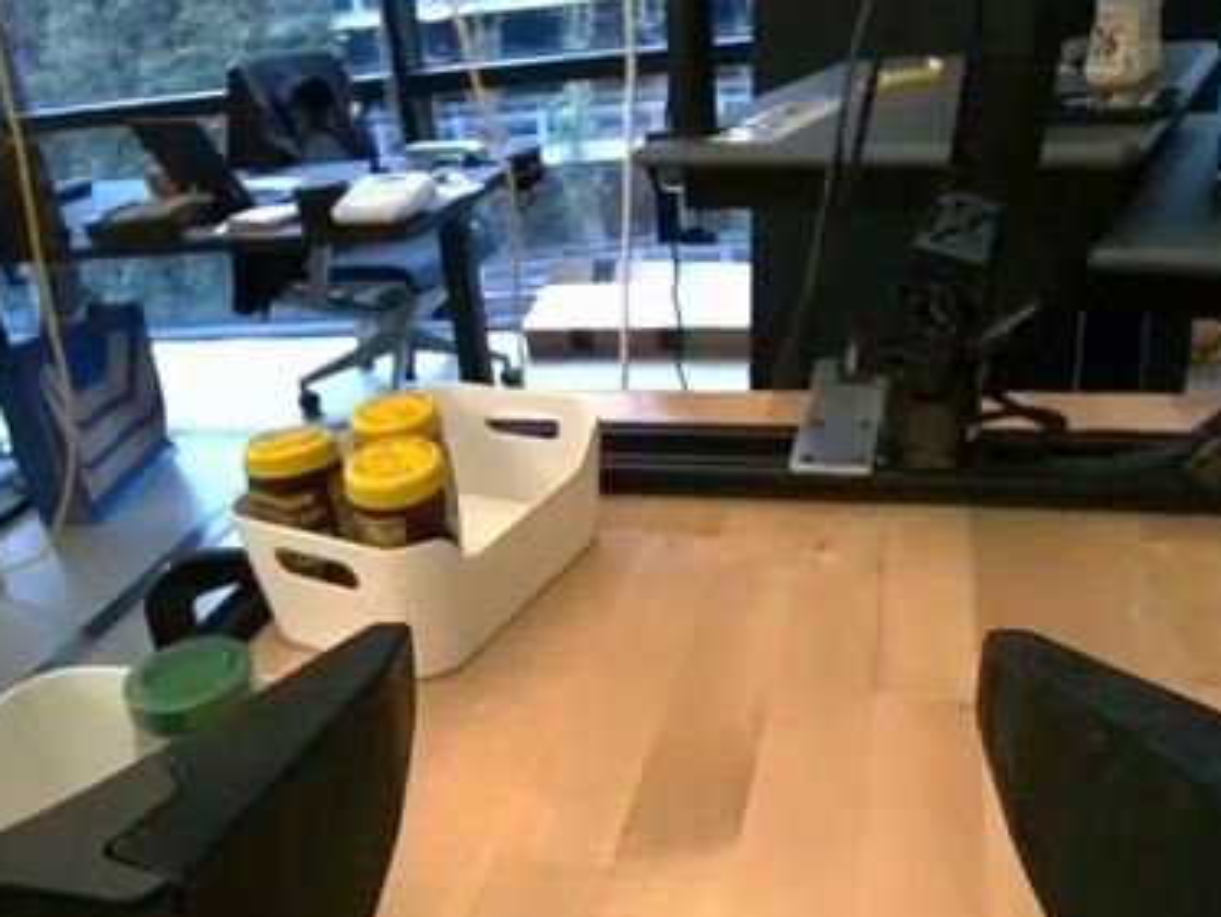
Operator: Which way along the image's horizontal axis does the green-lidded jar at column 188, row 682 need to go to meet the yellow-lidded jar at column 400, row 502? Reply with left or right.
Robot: right
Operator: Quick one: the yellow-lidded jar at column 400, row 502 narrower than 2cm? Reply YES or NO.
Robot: NO.
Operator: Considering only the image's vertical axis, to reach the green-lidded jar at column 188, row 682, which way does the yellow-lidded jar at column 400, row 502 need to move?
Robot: down
